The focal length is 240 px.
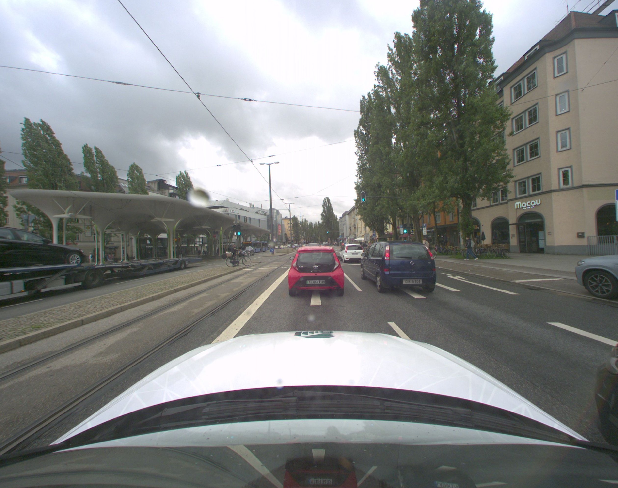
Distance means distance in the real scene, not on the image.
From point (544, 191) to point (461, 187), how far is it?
27.2ft

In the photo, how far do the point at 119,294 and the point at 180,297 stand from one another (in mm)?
1858

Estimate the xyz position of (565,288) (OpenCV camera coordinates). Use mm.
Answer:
(7816, 1343, 7230)

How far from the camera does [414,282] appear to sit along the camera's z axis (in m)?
6.73

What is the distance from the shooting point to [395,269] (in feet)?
22.4

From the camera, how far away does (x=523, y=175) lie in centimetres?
2172

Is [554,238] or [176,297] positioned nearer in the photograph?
[176,297]

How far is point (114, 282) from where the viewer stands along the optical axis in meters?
12.2

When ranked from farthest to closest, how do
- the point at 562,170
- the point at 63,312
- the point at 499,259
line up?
the point at 562,170 → the point at 499,259 → the point at 63,312

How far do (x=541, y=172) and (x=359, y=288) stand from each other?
2304 centimetres

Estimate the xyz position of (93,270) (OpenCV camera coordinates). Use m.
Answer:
(-9.40, 1.16, 10.48)

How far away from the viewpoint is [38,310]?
6440 mm

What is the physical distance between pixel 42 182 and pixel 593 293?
220ft

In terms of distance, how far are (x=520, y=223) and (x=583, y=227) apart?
3.87 meters

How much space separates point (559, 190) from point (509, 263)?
34.1ft

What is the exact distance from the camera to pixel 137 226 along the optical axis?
50830mm

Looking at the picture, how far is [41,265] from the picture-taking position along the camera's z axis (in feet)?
31.8

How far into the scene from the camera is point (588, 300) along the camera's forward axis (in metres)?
5.90

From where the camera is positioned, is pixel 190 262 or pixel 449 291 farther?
pixel 190 262

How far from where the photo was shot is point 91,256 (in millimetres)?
10877

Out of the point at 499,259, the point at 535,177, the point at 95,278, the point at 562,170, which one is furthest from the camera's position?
the point at 535,177

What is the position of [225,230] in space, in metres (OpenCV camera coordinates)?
(-16.76, -2.74, 47.62)

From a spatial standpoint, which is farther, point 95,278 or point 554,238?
point 554,238
